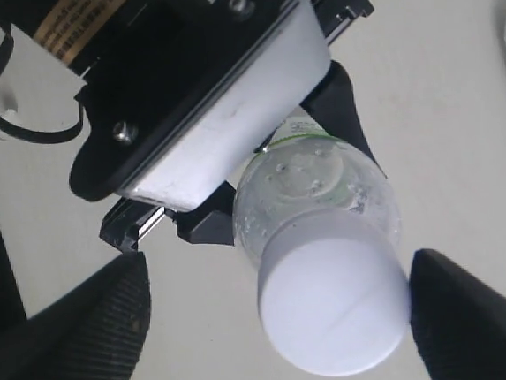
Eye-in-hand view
To shove the cap at x=335, y=301 toward the middle of the image, which side of it do you press on, left or right?
Answer: Right
If this picture were rotated 90 degrees counterclockwise, which of the bottle at x=317, y=223 or the cap at x=335, y=301 would be further left?
Answer: The bottle
